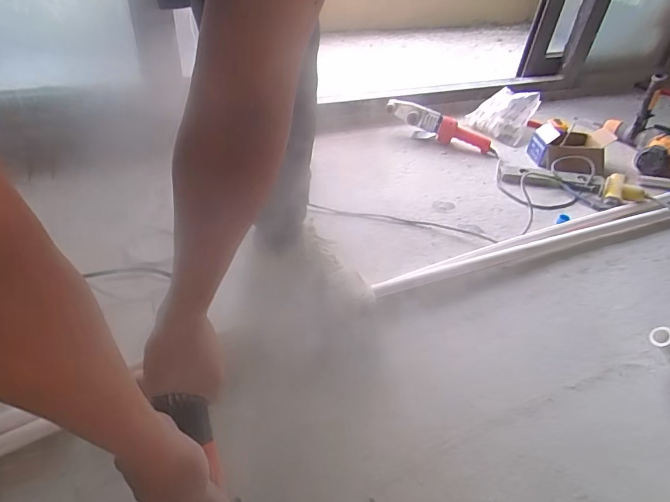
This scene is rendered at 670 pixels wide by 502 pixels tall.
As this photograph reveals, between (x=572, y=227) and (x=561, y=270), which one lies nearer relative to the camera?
(x=561, y=270)

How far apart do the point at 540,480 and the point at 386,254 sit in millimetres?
471

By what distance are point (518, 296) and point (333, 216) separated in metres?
0.439

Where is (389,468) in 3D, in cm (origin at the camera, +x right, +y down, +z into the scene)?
(7.4, 29.5, 58.6)

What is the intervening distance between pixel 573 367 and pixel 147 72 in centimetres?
113.3

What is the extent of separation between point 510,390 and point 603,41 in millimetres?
2051

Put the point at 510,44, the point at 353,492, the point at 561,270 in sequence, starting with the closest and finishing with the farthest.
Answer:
the point at 353,492 < the point at 561,270 < the point at 510,44

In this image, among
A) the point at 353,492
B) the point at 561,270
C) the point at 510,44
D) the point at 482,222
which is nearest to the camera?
the point at 353,492

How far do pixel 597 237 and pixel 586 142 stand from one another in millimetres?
456

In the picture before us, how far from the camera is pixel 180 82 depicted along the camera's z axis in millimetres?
1107

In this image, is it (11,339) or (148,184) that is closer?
(11,339)

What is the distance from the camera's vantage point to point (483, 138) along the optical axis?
1389mm

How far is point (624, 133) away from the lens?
1467 mm

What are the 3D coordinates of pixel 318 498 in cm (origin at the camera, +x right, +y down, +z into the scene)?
(-2.0, 31.1, 54.4)

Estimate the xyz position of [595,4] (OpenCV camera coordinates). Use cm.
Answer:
(99.4, -94.0, 164.4)

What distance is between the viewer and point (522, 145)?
136.9 centimetres

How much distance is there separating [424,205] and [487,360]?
463 millimetres

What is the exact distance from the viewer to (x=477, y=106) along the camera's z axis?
1.483 metres

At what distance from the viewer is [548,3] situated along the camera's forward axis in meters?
1.559

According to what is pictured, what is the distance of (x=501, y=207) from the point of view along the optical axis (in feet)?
3.606

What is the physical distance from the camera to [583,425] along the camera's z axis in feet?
2.196

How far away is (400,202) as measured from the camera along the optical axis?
1086mm

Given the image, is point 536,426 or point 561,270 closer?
point 536,426
